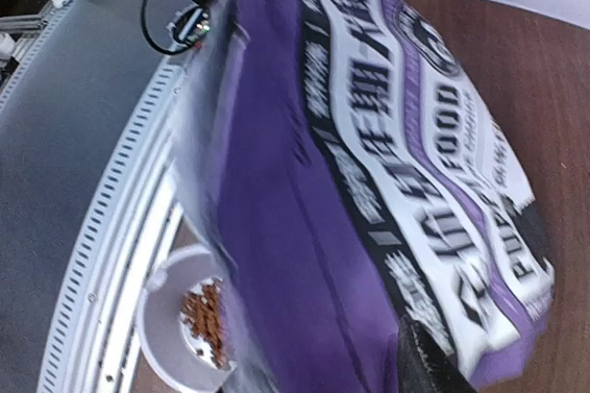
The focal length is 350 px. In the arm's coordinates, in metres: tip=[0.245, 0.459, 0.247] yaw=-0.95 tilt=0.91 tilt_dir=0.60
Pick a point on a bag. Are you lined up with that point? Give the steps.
Bag: at (378, 112)
Going straight down, the gripper lands at: (338, 329)
Error right in the picture ~ 0.019 m
Error up in the picture ~ 0.100 m
Picture right, in the arm's axes = (cos(yaw), sin(yaw)) = (cos(-0.95), sin(-0.95)) = (0.582, -0.813)
Picture up, in the arm's axes = (-sin(yaw), cos(yaw)) = (0.813, 0.582)
Move = error right * picture right + error up * picture up = 0.019 * (0.582, -0.813) + 0.100 * (0.813, 0.582) = (0.092, 0.043) m
Target = tip + move = (0.245, 0.459) + (0.092, 0.043) = (0.337, 0.502) m
Distance to move = sqrt(0.092**2 + 0.043**2) = 0.102 m
Lined up (within 0.02 m)? 0.102 >= 0.02, so no
